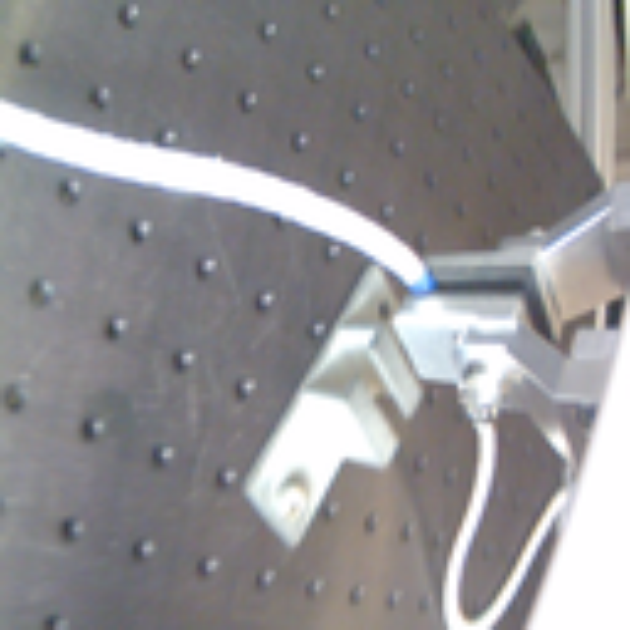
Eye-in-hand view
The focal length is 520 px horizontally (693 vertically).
Q: How much distance separates the camera from the bolted bracket at pixel column 346, row 420, in cm? Round it. Just the number.
A: 19
Q: Please estimate how far the bolted bracket at pixel column 346, row 420 lies from the point at column 184, row 263. Measure in cm. Round it. Just the number.
A: 7
Q: how far away is the point at column 184, row 263 from the camera in this shot
Measure in cm. Round it. Just the number.
A: 17
Q: Judge whether the point at column 460, row 425 lies more than 58cm away from the camera. Return a boolean.
A: false
Q: The point at column 356, row 607 — depth, in cm? Round it. Just the number.
A: 22
Q: Measure how far the point at column 356, row 607 and the point at column 199, row 420 are from each other. Measure in cm. Round it. Just the number.
A: 10
Q: how far is it the point at column 169, row 223 to the point at column 445, row 204
Measure in cm. Round it. Just the number.
A: 15
